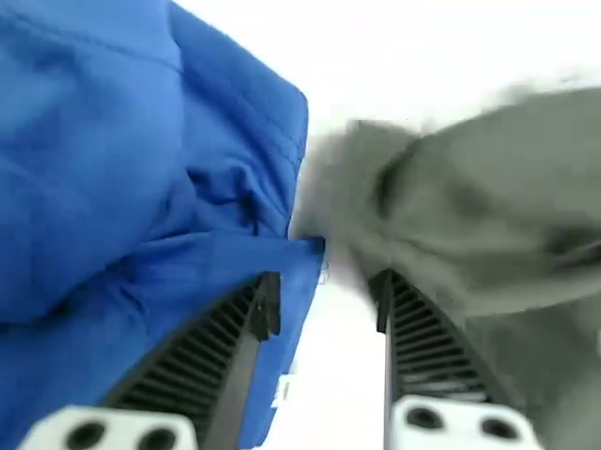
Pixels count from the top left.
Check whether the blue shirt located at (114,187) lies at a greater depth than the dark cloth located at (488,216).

no

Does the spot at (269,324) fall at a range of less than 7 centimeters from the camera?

no

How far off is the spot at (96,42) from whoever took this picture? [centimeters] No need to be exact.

Roughly 11 centimeters.

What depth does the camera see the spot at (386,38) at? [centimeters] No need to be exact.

Depth: 14 centimeters.

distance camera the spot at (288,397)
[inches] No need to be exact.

The spot at (288,397) sits about 7 inches away.

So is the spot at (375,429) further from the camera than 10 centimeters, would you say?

yes

